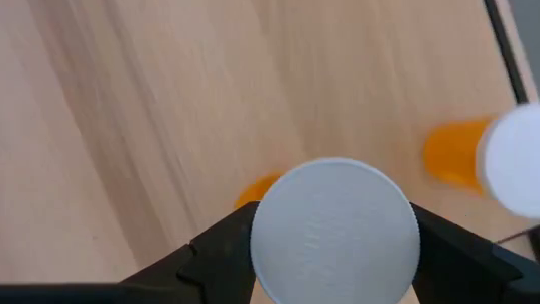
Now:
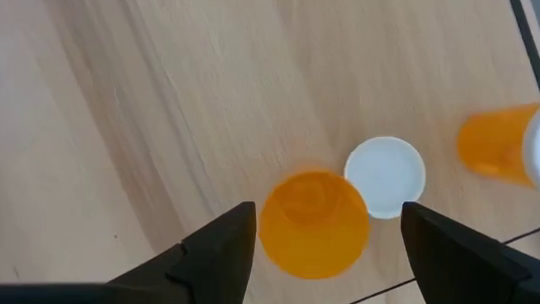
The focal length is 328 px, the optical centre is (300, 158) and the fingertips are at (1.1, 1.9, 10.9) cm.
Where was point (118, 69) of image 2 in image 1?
[101, 71]
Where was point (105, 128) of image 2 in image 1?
[87, 130]
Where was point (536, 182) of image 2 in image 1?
[488, 194]
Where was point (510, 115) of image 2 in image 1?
[471, 127]
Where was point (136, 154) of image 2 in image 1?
[117, 157]
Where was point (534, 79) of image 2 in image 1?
[508, 81]
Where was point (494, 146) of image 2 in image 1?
[462, 155]
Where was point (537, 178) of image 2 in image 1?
[489, 191]
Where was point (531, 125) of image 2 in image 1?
[482, 140]
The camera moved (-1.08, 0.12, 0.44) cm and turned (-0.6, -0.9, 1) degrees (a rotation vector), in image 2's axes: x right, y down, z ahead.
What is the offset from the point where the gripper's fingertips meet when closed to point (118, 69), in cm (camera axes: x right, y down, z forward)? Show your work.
In image 1: (101, 71)
Lens distortion: small
With the camera's turn undone = (101, 71) rotated by (0.6, 0.9, -1) degrees = (106, 72)
Shift in x = 106 − 118 = -12 px
Pixels from centre = 106 − 300 = -194 px
Depth = (focal length × move right − pixels from centre × move ahead) ÷ shift = (328 × (-1.08) − (-194) × 0.44) ÷ (-12) = (-354.24 − (-85.36)) ÷ (-12) = -268.88 ÷ (-12) = 22.4 cm
Right of the camera ≈ -12.6 cm
Down from the camera ≈ -6.1 cm
Offset = (right, down, depth) − fingertips = (-12.6, -6.1, 22.4) − (1.1, 1.9, 10.9) = (-13.7, -8.0, 11.5) cm
Would the fingertips close on that exact spot? no
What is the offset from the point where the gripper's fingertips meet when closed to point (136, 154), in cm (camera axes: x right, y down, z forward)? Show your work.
In image 1: (117, 157)
Lens distortion: small
With the camera's turn undone = (117, 157) rotated by (0.6, 0.9, -1) degrees = (124, 157)
Shift in x = 124 − 136 = -12 px
Pixels from centre = 124 − 300 = -176 px
Depth = (focal length × move right − pixels from centre × move ahead) ÷ shift = (328 × (-1.08) − (-176) × 0.44) ÷ (-12) = (-354.24 − (-77.44)) ÷ (-12) = -276.8 ÷ (-12) = 23.1 cm
Right of the camera = (x − centre x) × depth ÷ focal length = (136 − 300) × 23.1 ÷ 328 = -11.6 cm
Down from the camera = (y − centre y) × depth ÷ focal length = (154 − 158) × 23.1 ÷ 328 = -0.3 cm
Offset = (right, down, depth) − fingertips = (-11.6, -0.3, 23.1) − (1.1, 1.9, 10.9) = (-12.7, -2.2, 12.2) cm
Would the fingertips close on that exact spot? no
